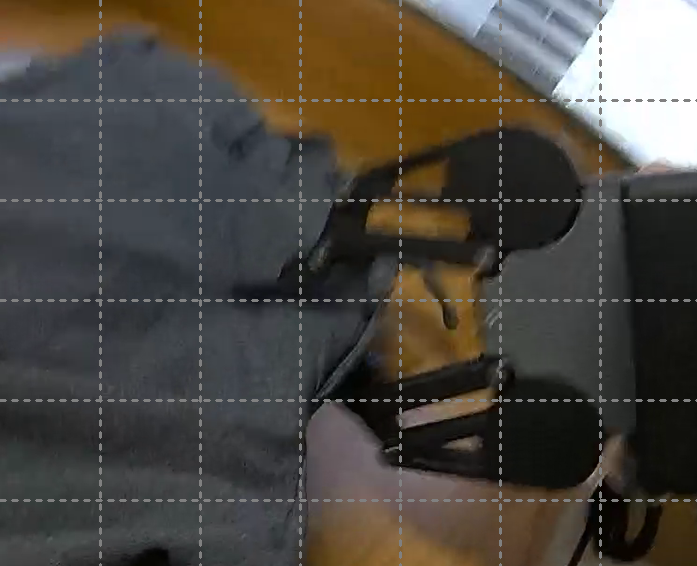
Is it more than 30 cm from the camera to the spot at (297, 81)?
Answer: yes
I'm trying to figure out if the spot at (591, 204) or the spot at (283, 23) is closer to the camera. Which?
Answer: the spot at (591, 204)
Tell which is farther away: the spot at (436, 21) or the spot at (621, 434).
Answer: the spot at (436, 21)
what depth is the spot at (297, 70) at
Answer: 52.8 cm
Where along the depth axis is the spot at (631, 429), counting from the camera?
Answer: 21.0 cm
